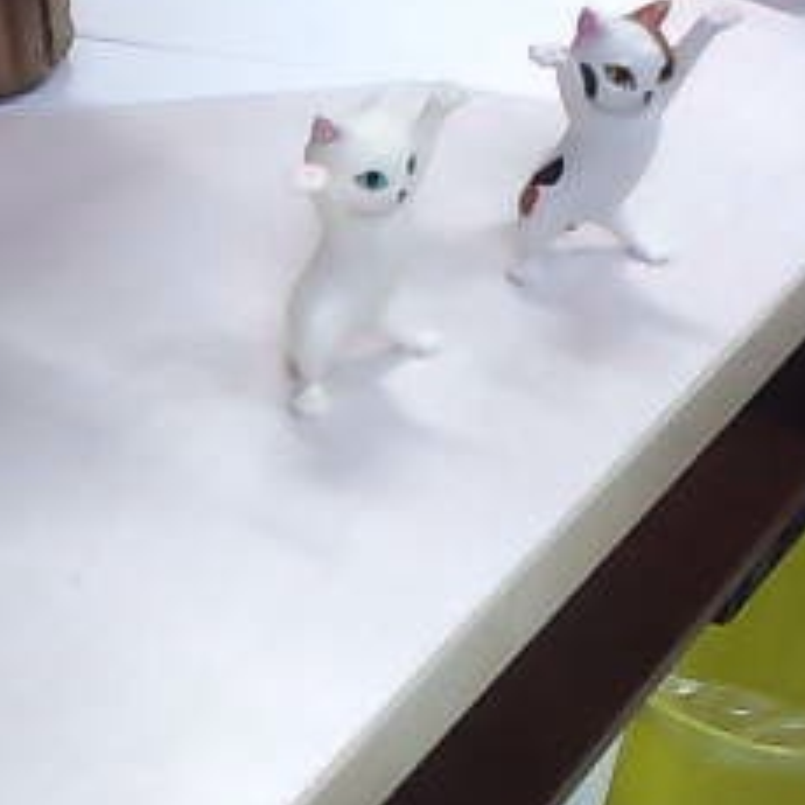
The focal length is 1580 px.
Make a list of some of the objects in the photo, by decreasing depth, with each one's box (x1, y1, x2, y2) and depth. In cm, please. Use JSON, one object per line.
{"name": "white cat figurine", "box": [508, 0, 738, 287], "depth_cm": 29.7}
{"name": "white cat figurine", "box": [284, 84, 469, 416], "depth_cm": 27.0}

